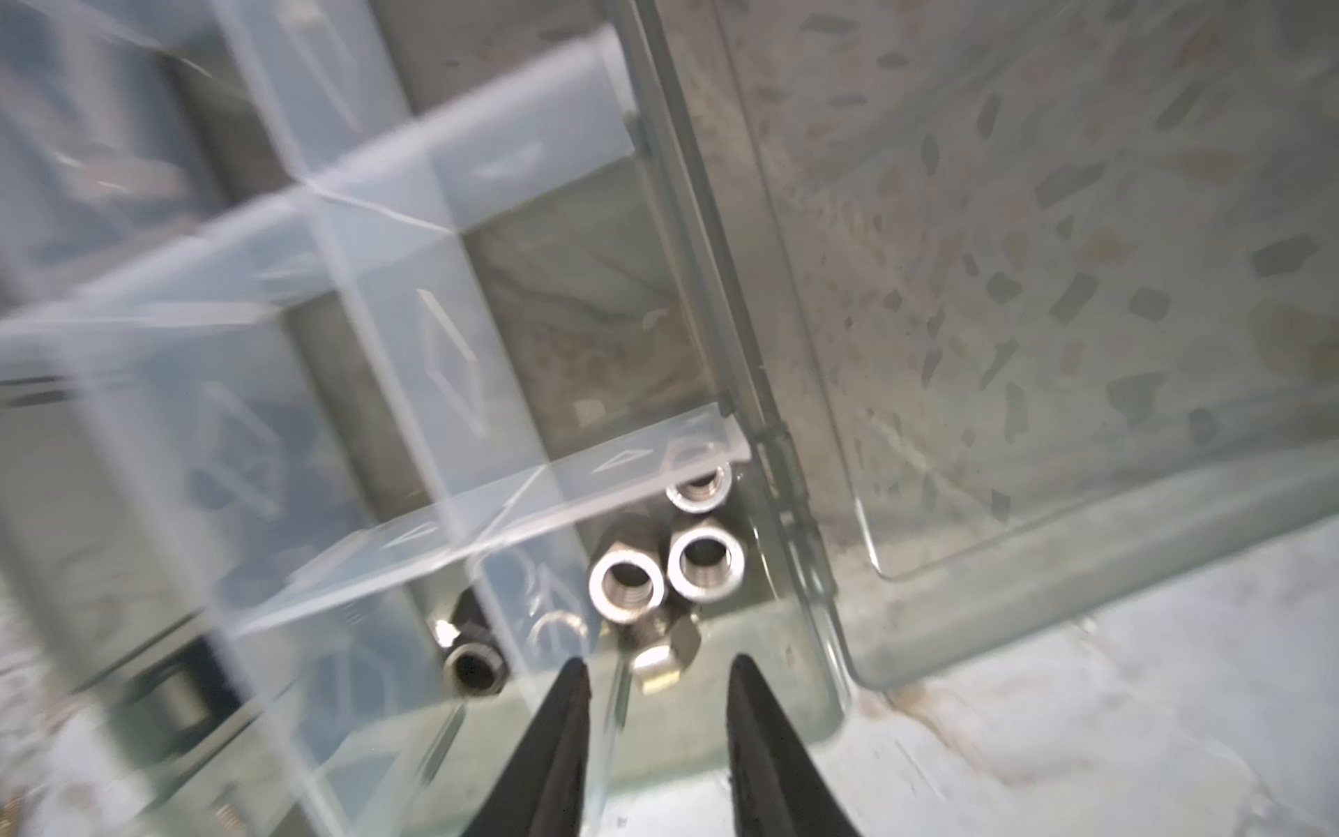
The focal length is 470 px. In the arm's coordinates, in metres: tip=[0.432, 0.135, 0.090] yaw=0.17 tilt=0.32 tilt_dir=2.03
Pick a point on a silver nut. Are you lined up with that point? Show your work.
Silver nut: at (667, 637)
Spot straight below the gripper: (670, 562)
Gap right in the image: about -0.001 m
Gap up in the image: about -0.025 m
Image right, in the arm's axes = (cos(yaw), sin(yaw)) = (cos(0.17), sin(0.17)) = (0.986, 0.169)
Image up, in the arm's axes = (-sin(yaw), cos(yaw)) = (-0.169, 0.986)
Move = gap right * image right + gap up * image up = -0.001 * (0.986, 0.169) + (-0.025) * (-0.169, 0.986) = (0.003, -0.025) m
New position = tip + move = (0.432, 0.135) + (0.003, -0.025) = (0.435, 0.110) m
Length of the move = sqrt(0.003^2 + (-0.025)^2) = 0.025 m
Lined up (within 0.02 m)? 0.025 >= 0.02, so no
